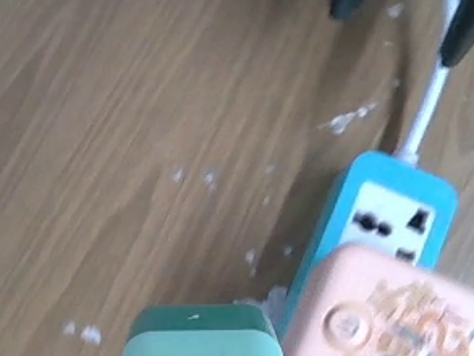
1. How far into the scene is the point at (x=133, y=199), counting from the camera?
Around 298 millimetres.
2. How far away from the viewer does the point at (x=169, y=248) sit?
Depth: 293 millimetres.
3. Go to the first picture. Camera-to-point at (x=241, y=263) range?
The depth is 294 millimetres.
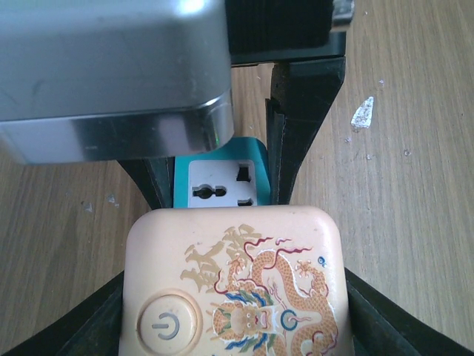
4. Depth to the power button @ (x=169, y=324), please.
It's about 67 millimetres away.
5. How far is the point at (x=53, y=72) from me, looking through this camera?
Around 37 millimetres.
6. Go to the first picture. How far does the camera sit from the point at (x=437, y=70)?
Looks like 303 millimetres.
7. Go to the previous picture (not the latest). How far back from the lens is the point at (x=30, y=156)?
The point at (x=30, y=156) sits about 299 millimetres away.
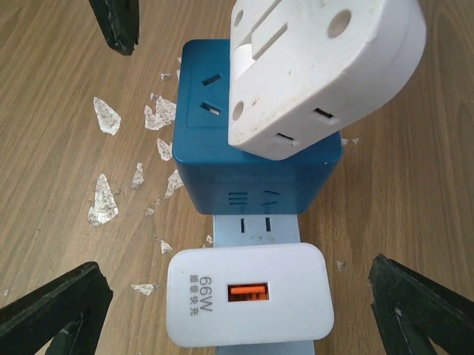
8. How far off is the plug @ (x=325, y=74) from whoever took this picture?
57 millimetres, roughly.
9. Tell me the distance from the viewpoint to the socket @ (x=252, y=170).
It's 101 millimetres away.
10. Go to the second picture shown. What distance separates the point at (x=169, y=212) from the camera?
That's 77 millimetres.
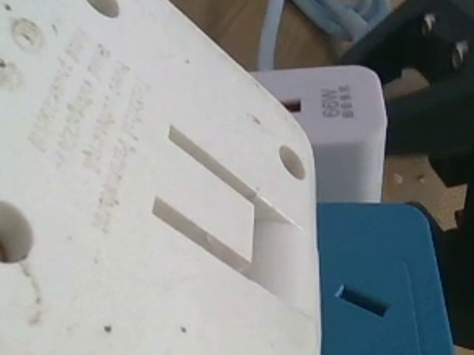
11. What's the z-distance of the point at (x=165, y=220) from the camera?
72 millimetres or so.
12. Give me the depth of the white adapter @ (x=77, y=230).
It's 59 millimetres away.
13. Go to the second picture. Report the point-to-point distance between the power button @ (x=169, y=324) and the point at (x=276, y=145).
~74 millimetres
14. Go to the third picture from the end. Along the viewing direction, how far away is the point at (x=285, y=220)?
Roughly 74 millimetres from the viewpoint.
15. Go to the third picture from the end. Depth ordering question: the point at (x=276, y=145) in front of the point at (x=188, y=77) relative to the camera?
No.
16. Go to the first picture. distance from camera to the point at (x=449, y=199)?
The camera is 278 millimetres from the point at (x=449, y=199).
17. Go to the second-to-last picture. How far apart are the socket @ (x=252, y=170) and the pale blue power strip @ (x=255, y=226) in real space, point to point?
I'd say 53 millimetres.
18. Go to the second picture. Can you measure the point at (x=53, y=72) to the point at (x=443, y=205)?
About 226 millimetres apart.
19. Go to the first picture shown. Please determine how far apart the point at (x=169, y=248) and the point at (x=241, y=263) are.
Somewhere around 35 millimetres.
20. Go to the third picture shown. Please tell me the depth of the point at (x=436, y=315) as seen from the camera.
Looks like 63 millimetres.
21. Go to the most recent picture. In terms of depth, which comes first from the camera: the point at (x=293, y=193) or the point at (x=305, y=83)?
Pretty sure it's the point at (x=293, y=193).
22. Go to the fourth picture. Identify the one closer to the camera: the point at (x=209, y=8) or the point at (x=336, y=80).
The point at (x=336, y=80) is in front.
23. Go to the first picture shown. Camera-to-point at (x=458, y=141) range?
Maybe 320 millimetres.
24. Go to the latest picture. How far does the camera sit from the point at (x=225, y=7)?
333 millimetres, roughly.
